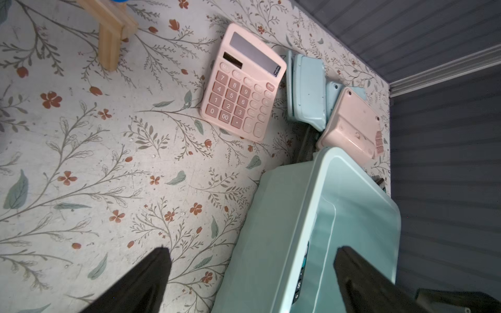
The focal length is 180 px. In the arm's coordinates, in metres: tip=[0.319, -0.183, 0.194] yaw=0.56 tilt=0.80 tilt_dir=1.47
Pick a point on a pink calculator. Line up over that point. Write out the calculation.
Pink calculator: pixel (241, 83)
Spot straight below the gripper: (181, 210)
Error right in the image ≈ 0.080 m
Error up in the image ≈ 0.186 m
Image right, in the arm's axes = (cos(yaw), sin(yaw)) = (cos(0.56), sin(0.56)) = (0.847, 0.531)
Image up, in the arm's axes = (-sin(yaw), cos(yaw)) = (-0.531, 0.847)
Move = error right * image right + error up * image up = 0.080 * (0.847, 0.531) + 0.186 * (-0.531, 0.847) = (-0.031, 0.200) m
Target = tip + move = (0.319, -0.183) + (-0.031, 0.200) = (0.288, 0.017) m
Distance to move = sqrt((-0.031)^2 + 0.200^2) = 0.202 m
Lined up already (within 0.02 m)? 0.202 >= 0.02, so no
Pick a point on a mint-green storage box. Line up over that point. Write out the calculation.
Mint-green storage box: pixel (270, 216)
Spot straight below the gripper: (181, 210)
Error right in the image ≈ 0.096 m
Error up in the image ≈ -0.006 m
Image right, in the arm's axes = (cos(yaw), sin(yaw)) = (cos(0.56), sin(0.56)) = (0.847, 0.531)
Image up, in the arm's axes = (-sin(yaw), cos(yaw)) = (-0.531, 0.847)
Move = error right * image right + error up * image up = 0.096 * (0.847, 0.531) + (-0.006) * (-0.531, 0.847) = (0.084, 0.046) m
Target = tip + move = (0.319, -0.183) + (0.084, 0.046) = (0.403, -0.137) m
Distance to move = sqrt(0.084^2 + 0.046^2) = 0.096 m
Lined up already (within 0.02 m)? 0.096 >= 0.02, so no
